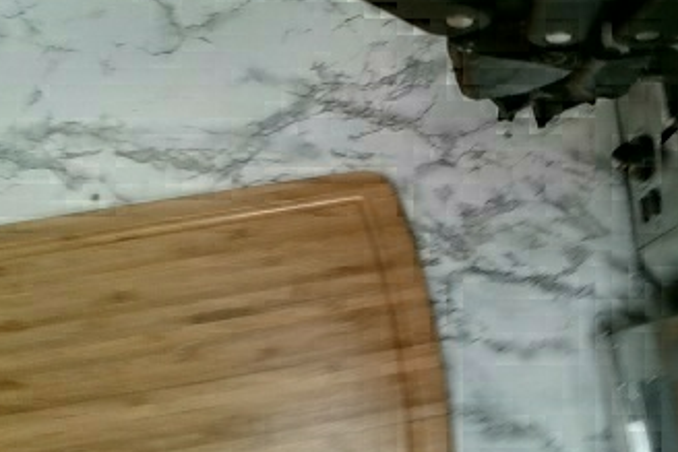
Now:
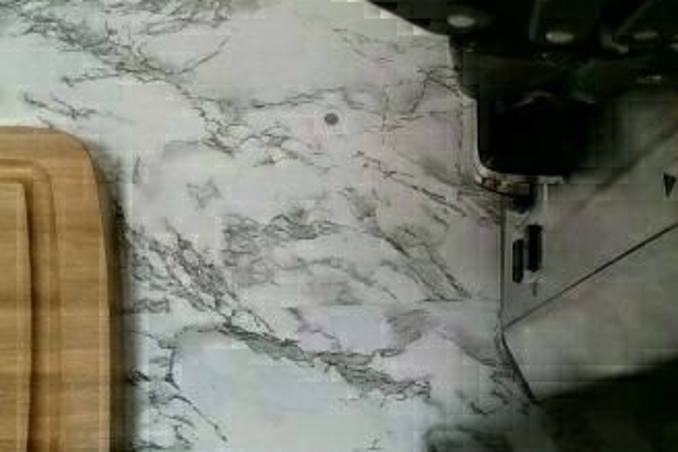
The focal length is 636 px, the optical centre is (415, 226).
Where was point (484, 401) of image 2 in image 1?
[629, 293]
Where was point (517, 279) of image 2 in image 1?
[645, 220]
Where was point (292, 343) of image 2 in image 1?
[511, 273]
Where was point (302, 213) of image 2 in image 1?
[502, 197]
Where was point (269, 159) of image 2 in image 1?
[476, 167]
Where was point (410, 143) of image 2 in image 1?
[559, 141]
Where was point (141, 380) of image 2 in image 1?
[434, 303]
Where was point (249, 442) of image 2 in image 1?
[500, 329]
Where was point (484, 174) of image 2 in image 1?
[620, 165]
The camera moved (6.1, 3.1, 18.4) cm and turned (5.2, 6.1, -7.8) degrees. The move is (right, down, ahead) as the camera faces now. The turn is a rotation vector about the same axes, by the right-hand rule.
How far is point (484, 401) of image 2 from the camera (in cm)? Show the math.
Match in image 1: (629, 293)
Lens distortion: small
Without the rotation = (629, 293) rotated by (-5.2, -6.1, 7.8) degrees = (544, 373)
Parallax in x = 544 − 484 = 60 px
Pixels from centre = 544 − 415 = 129 px
Depth = (focal length × move right − pixels from centre × move ahead) / parallax = (636 × 6.1 − 129 × 18.4) / 60 = (3879.6 − 2373.6) / 60 = 1506 / 60 = 25.1 cm
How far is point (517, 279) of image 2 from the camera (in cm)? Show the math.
Match in image 1: (645, 220)
Lens distortion: small
Without the rotation = (645, 220) rotated by (-5.2, -6.1, 7.8) degrees = (567, 303)
Parallax in x = 567 − 517 = 50 px
Pixels from centre = 567 − 415 = 152 px
Depth = (focal length × move right − pixels from centre × move ahead) / parallax = (636 × 6.1 − 152 × 18.4) / 50 = (3879.6 − 2796.8) / 50 = 1082.8 / 50 = 21.7 cm
